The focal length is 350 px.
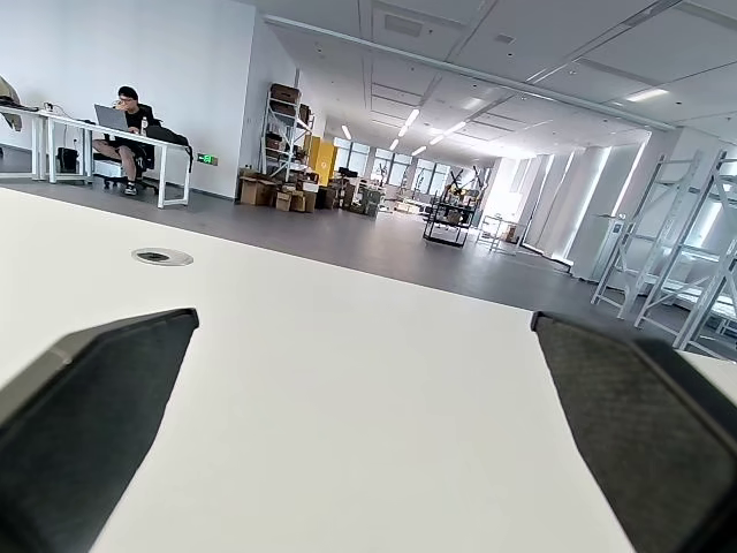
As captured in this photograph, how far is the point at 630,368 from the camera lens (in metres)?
0.062

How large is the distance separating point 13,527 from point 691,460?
0.095 metres

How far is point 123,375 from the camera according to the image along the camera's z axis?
0.220 ft

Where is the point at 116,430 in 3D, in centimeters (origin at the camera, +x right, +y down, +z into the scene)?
(-4.7, 2.5, 6.5)

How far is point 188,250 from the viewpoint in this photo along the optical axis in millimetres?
446

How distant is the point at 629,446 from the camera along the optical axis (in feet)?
0.200

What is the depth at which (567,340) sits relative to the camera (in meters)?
0.081

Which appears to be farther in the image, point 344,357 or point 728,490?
point 344,357

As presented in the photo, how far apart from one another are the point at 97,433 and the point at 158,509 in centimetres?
7.8

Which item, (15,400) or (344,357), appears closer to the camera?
(15,400)

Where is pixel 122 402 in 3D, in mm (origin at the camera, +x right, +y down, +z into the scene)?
(-47, 20, 67)

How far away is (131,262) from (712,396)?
43.8 cm

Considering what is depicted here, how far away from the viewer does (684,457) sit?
0.051 metres

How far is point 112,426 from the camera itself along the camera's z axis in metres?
0.064

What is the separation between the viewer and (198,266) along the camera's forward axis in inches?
15.58

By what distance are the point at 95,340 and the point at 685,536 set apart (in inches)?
3.85

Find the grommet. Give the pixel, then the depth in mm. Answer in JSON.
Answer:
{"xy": [161, 257], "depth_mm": 399}

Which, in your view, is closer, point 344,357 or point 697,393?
point 697,393
